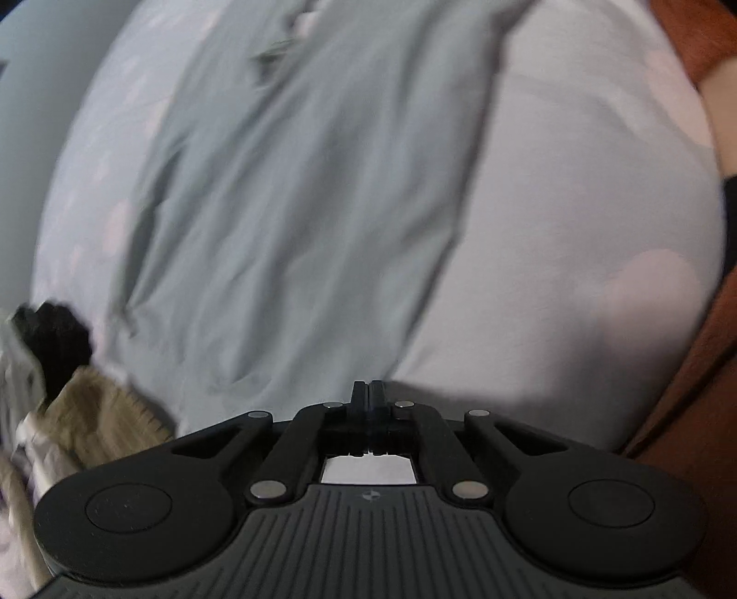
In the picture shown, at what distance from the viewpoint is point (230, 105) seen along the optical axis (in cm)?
23.8

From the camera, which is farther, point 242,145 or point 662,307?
point 242,145

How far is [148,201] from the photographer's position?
0.855ft

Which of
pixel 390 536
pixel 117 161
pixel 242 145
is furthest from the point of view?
pixel 117 161

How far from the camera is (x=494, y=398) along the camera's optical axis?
0.15 meters

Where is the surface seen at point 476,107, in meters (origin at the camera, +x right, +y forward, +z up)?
(0.056, 0.152, 0.105)

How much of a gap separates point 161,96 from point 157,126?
5.7 centimetres

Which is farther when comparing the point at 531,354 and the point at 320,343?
the point at 320,343

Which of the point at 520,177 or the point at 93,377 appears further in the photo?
the point at 93,377

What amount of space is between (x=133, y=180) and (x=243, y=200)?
0.23 m

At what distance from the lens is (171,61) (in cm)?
31.8

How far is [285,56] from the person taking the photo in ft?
0.70

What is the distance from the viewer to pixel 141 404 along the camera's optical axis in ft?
0.79

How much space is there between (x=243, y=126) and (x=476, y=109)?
17.0 cm

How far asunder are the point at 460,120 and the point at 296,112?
0.11 m

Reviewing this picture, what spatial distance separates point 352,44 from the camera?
188 millimetres

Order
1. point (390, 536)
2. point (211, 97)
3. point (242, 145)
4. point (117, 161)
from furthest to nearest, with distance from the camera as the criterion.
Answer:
point (117, 161)
point (211, 97)
point (242, 145)
point (390, 536)

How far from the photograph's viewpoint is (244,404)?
0.695 feet

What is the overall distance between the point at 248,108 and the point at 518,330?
0.25m

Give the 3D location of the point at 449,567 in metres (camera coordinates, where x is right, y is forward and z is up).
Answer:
(0.012, 0.041, -0.040)

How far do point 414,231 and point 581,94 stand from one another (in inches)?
4.75

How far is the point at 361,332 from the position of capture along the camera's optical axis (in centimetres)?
17.6

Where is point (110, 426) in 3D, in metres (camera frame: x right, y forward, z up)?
(-0.226, 0.223, -0.104)
